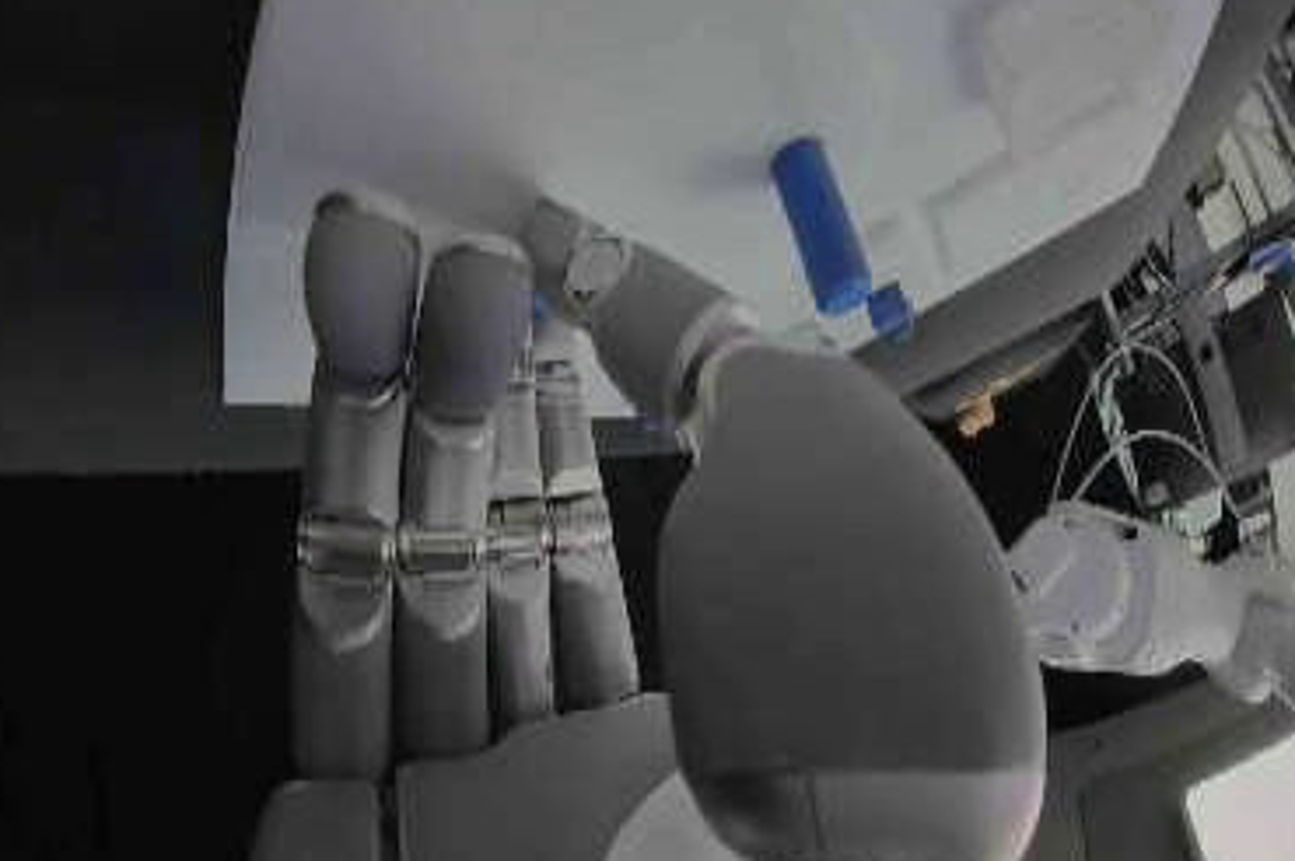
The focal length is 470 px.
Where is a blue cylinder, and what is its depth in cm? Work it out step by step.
Location: (831, 253)
Opposite edges: (793, 141), (851, 310)
Size in pixels = √((851 − 793)² + (310 − 141)²) = 179 px
Actual size ≈ 4.1 cm
Distance = focal length × actual size / size in pixels = 470 × 4.1 / 179 = 10.8 cm
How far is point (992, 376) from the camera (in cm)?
112.9
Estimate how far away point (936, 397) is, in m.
1.204
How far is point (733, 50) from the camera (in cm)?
9.6
